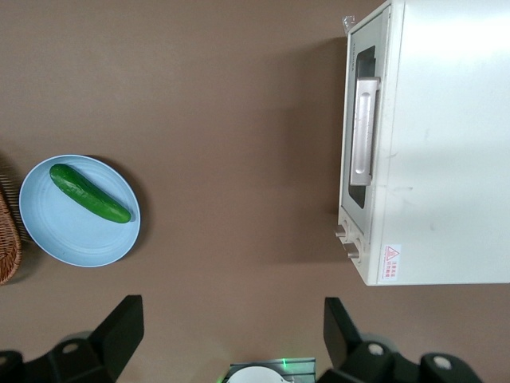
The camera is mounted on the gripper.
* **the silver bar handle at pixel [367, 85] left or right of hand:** Right
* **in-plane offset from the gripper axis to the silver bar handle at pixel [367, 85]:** Right: 13.9 cm / up: 15.2 cm
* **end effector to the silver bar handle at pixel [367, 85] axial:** 23.3 cm
